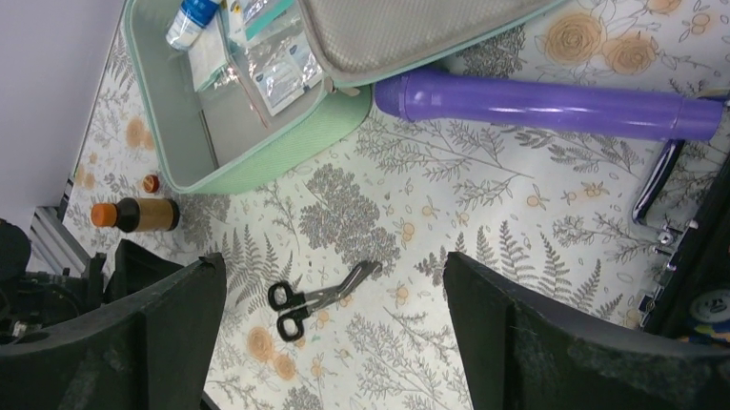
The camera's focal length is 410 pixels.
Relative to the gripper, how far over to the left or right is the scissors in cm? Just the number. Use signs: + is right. -3.8
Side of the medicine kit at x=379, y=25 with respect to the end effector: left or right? right
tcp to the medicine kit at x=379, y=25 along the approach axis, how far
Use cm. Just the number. 23.0
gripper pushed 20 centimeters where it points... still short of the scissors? nope
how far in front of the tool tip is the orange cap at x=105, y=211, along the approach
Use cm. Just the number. 22.1
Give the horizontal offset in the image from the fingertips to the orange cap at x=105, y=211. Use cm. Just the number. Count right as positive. -26.9
